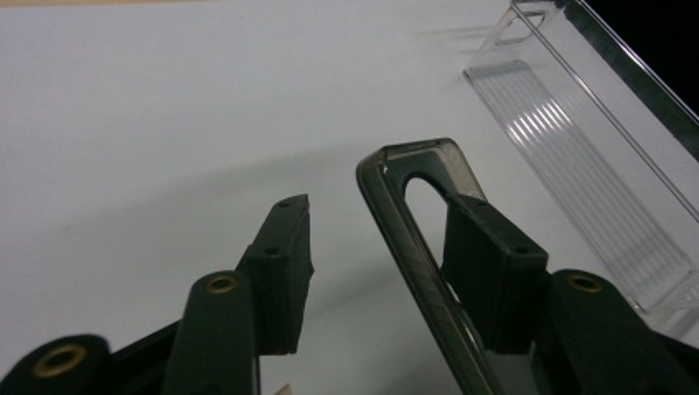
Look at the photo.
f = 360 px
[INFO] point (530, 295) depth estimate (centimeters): 7.2
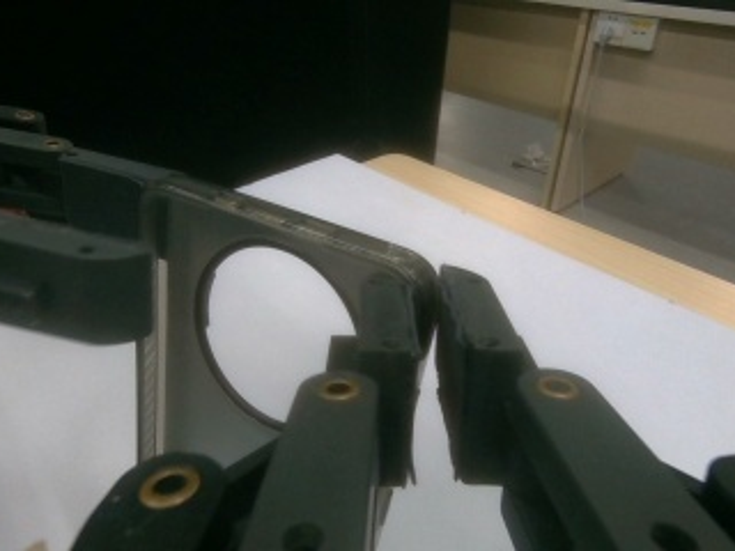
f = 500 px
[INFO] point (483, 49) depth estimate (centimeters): 180.9
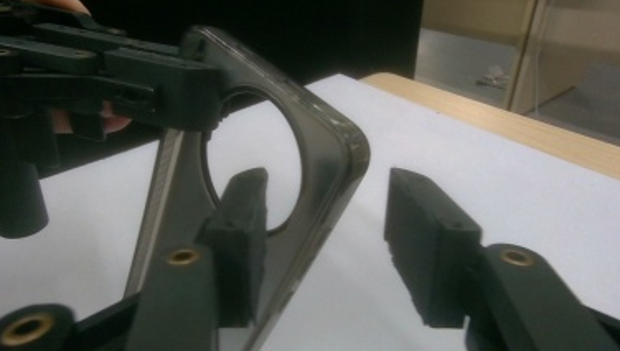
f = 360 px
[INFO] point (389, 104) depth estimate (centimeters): 48.3
